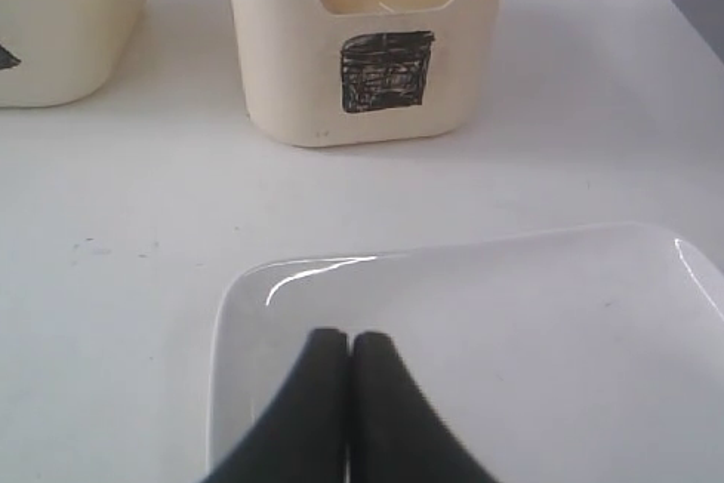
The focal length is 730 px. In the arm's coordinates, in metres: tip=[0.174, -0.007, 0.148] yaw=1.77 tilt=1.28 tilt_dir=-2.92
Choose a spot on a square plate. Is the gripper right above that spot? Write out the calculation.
Square plate: pixel (595, 362)
Where the gripper would land: below the picture
Offset right in the picture ≈ 0.107 m
Offset up in the picture ≈ 0.142 m
Picture right, in the arm's axes = (cos(yaw), sin(yaw)) = (cos(1.77), sin(1.77)) = (-0.198, 0.980)
Picture up, in the arm's axes = (-sin(yaw), cos(yaw)) = (-0.980, -0.198)
Move = offset right * picture right + offset up * picture up = 0.107 * (-0.198, 0.980) + 0.142 * (-0.980, -0.198) = (-0.160, 0.077) m
Goal = tip + move = (0.174, -0.007) + (-0.160, 0.077) = (0.014, 0.070) m
Distance to move = sqrt((-0.160)^2 + 0.077^2) = 0.178 m
Lined up (within 0.02 m)? 0.178 >= 0.02, so no
